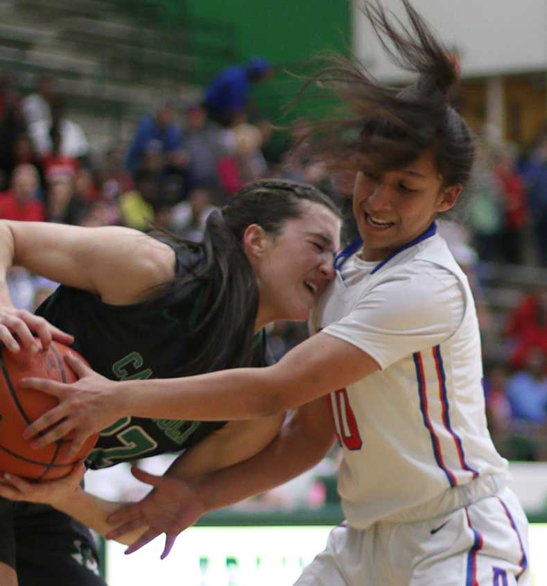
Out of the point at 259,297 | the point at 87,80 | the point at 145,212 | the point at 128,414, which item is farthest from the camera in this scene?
the point at 87,80

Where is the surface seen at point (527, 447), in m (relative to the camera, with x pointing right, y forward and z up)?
(1.95, 8.63, -1.19)

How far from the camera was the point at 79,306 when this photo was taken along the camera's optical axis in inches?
126

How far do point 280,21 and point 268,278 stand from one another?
1393 centimetres

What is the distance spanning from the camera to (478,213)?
12383 millimetres

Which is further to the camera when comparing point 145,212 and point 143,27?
point 143,27

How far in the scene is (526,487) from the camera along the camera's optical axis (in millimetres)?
7762

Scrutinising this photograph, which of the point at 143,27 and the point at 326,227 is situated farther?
the point at 143,27

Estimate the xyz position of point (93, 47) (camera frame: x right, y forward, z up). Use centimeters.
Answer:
(-213, 1336, 291)

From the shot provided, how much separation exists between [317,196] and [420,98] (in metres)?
0.59

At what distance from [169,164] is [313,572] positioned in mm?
7762

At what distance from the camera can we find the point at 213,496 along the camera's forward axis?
3367 mm

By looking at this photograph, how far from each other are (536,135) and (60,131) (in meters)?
7.04

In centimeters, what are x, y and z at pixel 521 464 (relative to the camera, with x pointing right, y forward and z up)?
(176, 802, -122)

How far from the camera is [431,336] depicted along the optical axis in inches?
113

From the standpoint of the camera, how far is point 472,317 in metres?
3.03

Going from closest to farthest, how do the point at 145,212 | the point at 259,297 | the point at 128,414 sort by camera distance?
the point at 128,414 → the point at 259,297 → the point at 145,212

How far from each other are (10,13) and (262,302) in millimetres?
10570

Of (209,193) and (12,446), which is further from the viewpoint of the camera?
(209,193)

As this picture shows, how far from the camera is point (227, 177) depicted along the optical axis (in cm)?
1080

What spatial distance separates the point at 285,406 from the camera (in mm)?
2803

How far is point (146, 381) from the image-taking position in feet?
9.08

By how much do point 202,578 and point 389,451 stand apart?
2.40 meters
